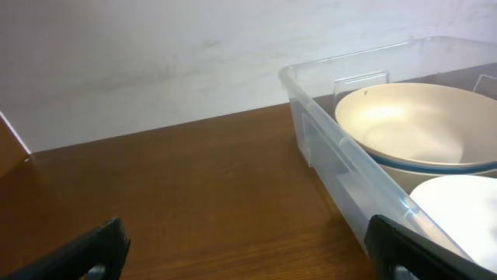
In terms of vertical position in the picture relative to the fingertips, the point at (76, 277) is further down.
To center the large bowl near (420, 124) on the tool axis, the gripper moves 10.3 in right and 2.9 in down.
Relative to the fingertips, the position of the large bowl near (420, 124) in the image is higher.
